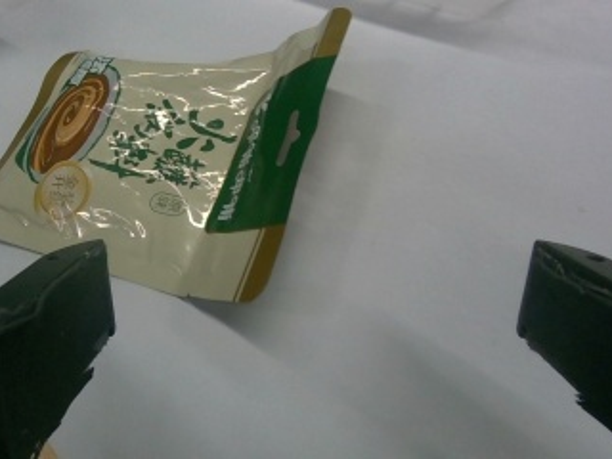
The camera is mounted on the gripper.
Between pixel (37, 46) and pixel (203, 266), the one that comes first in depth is pixel (203, 266).
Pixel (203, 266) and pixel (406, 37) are 16 centimeters apart.
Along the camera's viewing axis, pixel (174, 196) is 18 centimeters out.
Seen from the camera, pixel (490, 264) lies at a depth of 15 centimeters.
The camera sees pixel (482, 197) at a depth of 17 centimeters.
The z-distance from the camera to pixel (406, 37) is 22 centimeters.
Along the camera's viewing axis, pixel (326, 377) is 14 centimeters out.
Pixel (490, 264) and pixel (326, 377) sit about 7 centimeters from each other.
